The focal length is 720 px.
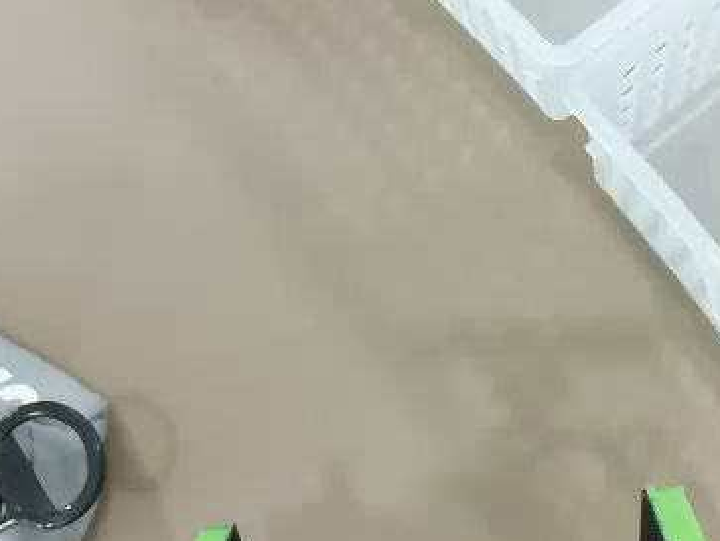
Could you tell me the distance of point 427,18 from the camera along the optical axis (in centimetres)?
26.8

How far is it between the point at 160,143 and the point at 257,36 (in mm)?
60

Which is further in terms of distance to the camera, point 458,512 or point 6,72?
point 6,72

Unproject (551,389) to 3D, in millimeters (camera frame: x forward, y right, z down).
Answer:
(233, 65, 40)

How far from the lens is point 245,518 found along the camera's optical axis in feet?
0.827

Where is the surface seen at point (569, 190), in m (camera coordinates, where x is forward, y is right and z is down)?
(0.243, 0.073, -0.029)

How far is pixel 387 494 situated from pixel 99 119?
201mm

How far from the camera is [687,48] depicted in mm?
198

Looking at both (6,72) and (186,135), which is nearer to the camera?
(186,135)

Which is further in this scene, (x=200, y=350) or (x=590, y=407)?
(x=200, y=350)

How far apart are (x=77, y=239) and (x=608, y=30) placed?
0.225 m

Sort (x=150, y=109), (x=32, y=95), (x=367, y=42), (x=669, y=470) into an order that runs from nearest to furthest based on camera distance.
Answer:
(x=669, y=470), (x=367, y=42), (x=150, y=109), (x=32, y=95)

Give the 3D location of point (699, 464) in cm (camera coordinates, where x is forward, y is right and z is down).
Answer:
(21.6, 11.4, 6.4)

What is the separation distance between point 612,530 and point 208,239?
0.602 ft

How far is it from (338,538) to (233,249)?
114 mm

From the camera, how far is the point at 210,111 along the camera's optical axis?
0.285m

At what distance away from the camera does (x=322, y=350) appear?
0.839 ft

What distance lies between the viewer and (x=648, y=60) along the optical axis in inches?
7.45

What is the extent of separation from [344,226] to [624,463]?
13.0 cm

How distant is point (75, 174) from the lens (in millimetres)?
298

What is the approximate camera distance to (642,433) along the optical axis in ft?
0.732

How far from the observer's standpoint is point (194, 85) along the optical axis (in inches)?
11.39

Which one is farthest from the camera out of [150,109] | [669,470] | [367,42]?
[150,109]
